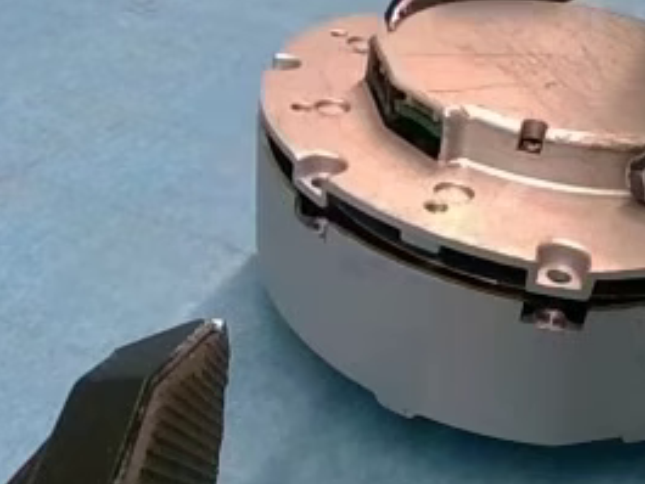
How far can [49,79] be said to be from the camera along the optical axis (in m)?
0.236

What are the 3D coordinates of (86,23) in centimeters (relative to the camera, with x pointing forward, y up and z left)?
(26.5, 6.0, 6.5)

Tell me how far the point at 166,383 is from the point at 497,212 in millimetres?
51

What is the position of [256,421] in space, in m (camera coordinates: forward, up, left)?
(0.148, -0.028, 0.010)

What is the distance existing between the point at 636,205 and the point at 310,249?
1.74 inches

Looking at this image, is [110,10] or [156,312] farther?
[110,10]

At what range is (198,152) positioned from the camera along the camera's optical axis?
0.212 m

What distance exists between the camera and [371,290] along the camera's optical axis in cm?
12.8

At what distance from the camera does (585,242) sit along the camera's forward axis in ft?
0.383

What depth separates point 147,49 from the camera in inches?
9.94

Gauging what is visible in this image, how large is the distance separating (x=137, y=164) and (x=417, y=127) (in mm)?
91

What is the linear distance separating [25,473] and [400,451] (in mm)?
76

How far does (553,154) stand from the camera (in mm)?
125

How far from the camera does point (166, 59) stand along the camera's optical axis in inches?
9.76

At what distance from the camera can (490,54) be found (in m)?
0.144

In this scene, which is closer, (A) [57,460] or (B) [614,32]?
(A) [57,460]

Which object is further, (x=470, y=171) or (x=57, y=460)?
(x=470, y=171)

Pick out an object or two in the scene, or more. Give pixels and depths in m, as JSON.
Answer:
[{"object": "motor housing", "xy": [531, 302], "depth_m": 0.119}]
